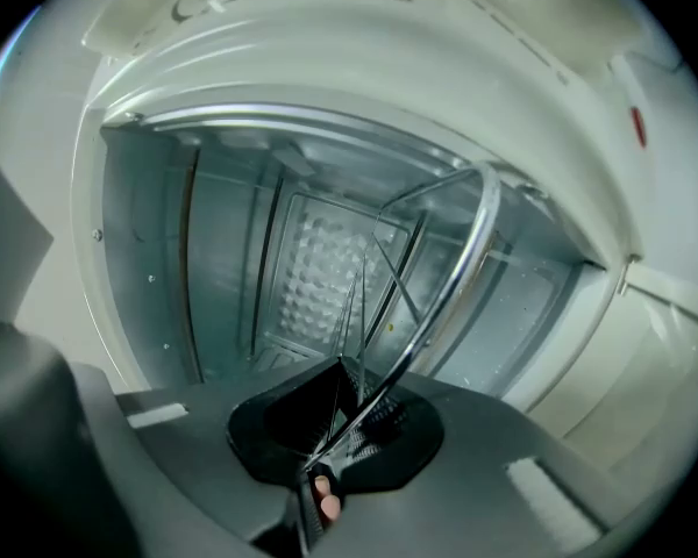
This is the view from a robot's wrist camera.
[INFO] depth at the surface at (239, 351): 270 mm
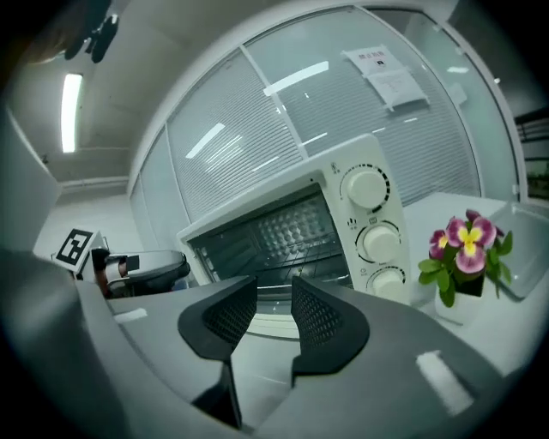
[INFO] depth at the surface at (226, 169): 801 mm
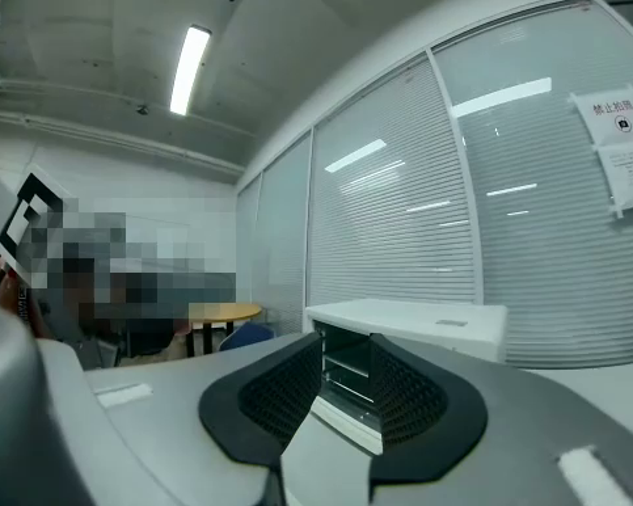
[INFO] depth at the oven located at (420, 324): 276 mm
